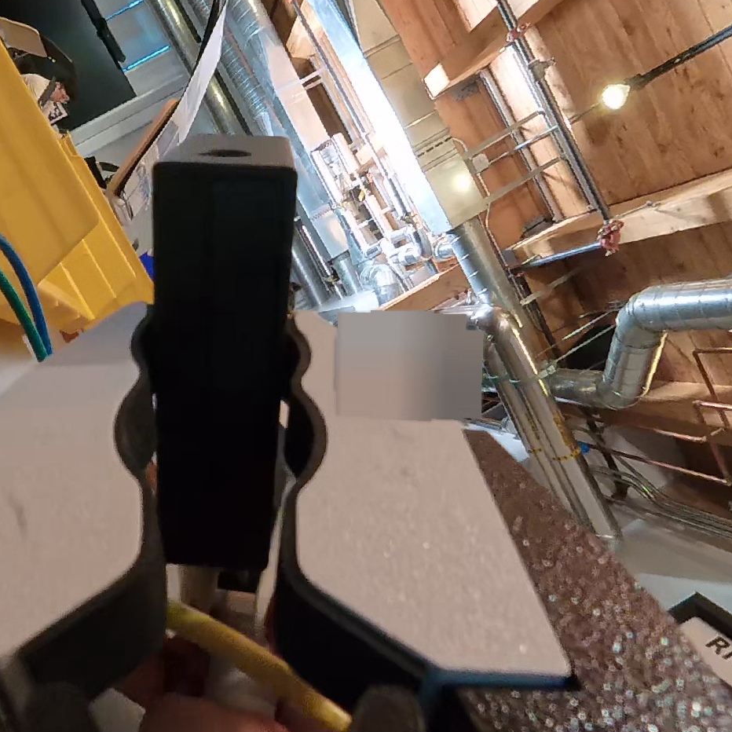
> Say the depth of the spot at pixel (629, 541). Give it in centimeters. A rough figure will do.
440 cm
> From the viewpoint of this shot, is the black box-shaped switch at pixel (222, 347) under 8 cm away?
No
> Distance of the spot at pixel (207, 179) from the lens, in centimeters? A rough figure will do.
10 cm
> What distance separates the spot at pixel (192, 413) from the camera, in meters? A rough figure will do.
0.12 m
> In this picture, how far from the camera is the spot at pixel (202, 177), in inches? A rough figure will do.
4 in
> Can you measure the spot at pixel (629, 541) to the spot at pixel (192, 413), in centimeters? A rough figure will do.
467 cm
